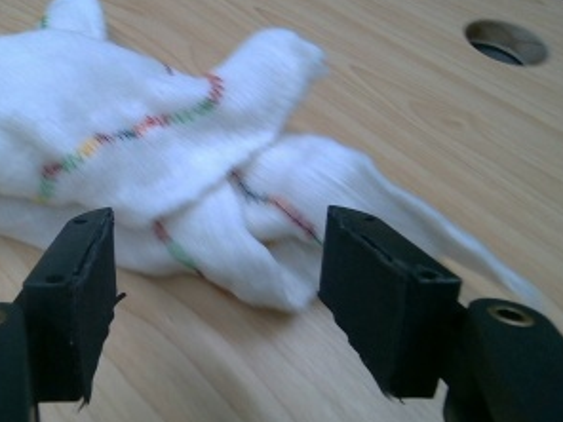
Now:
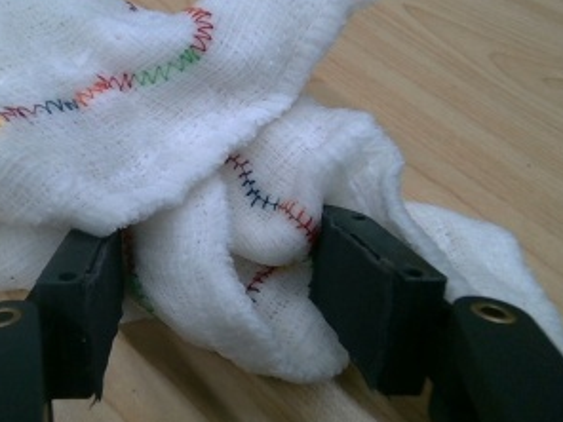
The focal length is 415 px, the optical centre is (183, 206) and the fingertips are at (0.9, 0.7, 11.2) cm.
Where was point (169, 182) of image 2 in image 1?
[190, 188]
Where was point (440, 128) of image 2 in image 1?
[375, 153]
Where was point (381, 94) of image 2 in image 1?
[335, 129]
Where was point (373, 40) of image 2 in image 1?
[329, 91]
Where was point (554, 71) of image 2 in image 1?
[452, 116]
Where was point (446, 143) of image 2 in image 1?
[379, 163]
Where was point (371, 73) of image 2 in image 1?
[328, 114]
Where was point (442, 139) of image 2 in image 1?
[376, 161]
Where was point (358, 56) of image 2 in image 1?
[318, 101]
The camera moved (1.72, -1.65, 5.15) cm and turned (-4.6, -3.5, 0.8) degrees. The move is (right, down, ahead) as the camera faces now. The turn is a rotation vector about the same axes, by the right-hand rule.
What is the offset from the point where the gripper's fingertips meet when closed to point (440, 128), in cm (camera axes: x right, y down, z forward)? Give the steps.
In image 1: (375, 153)
Lens distortion: small
Corrected for the turn = (375, 153) rotated by (4.6, 3.5, -0.8) degrees = (409, 113)
Shift in x = 409 - 440 = -31 px
Pixels from centre = 409 - 183 = 226 px
Depth = (focal length * move right - pixels from centre * move ahead) / shift = (415 * 1.72 - 226 * 5.15) / (-31) = (713.8 - 1163.9) / (-31) = -450.1 / (-31) = 14.5 cm
Right of the camera = (x - centre x) * depth / focal length = (440 - 183) * 14.5 / 415 = 9.0 cm
Down from the camera = (y - centre y) * depth / focal length = (128 - 206) * 14.5 / 415 = -2.7 cm
From the fingertips = (right, down, depth) - fingertips = (9.0, -2.7, 14.5) - (0.9, 0.7, 11.2) = (8.1, -3.4, 3.3) cm
Would closing now pinch that exact spot? no
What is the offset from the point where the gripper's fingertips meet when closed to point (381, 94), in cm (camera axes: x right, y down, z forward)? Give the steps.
In image 1: (335, 129)
Lens distortion: small
Corrected for the turn = (335, 129) rotated by (4.6, 3.5, -0.8) degrees = (366, 89)
Shift in x = 366 - 381 = -15 px
Pixels from centre = 366 - 183 = 183 px
Depth = (focal length * move right - pixels from centre * move ahead) / shift = (415 * 1.72 - 183 * 5.15) / (-15) = (713.8 - 942.45) / (-15) = -228.65 / (-15) = 15.2 cm
Right of the camera = (x - centre x) * depth / focal length = (381 - 183) * 15.2 / 415 = 7.3 cm
Down from the camera = (y - centre y) * depth / focal length = (94 - 206) * 15.2 / 415 = -4.1 cm
From the fingertips = (right, down, depth) - fingertips = (7.3, -4.1, 15.2) - (0.9, 0.7, 11.2) = (6.4, -4.8, 4.0) cm
Would closing now pinch that exact spot? no
